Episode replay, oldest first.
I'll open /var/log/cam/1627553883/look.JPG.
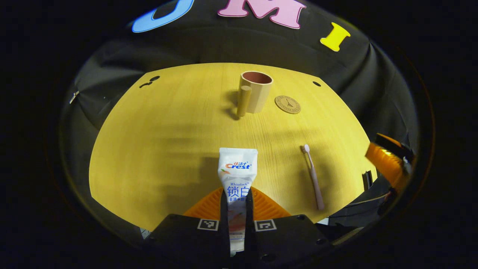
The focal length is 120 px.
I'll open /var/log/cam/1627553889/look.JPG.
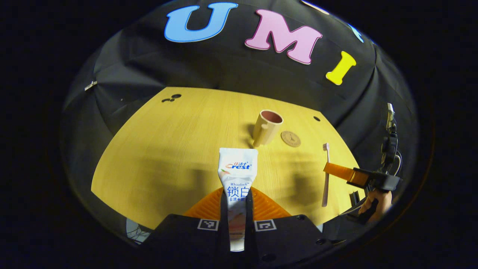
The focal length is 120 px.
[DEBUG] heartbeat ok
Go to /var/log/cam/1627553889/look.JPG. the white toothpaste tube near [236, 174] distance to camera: 13.0 centimeters.
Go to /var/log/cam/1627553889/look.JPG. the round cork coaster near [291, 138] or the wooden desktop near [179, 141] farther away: The round cork coaster.
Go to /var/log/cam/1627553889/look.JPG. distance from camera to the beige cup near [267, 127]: 31.5 centimeters.
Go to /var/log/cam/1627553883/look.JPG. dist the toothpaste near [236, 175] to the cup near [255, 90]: 22.0 centimeters.
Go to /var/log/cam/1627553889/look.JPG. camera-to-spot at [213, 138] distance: 36.0 centimeters.
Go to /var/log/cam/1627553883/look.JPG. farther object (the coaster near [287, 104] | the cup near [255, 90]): The coaster.
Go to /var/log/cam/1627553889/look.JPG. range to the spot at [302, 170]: 33.9 centimeters.
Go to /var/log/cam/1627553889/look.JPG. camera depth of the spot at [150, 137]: 30.7 centimeters.
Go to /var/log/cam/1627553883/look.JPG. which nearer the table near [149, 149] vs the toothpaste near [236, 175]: The toothpaste.
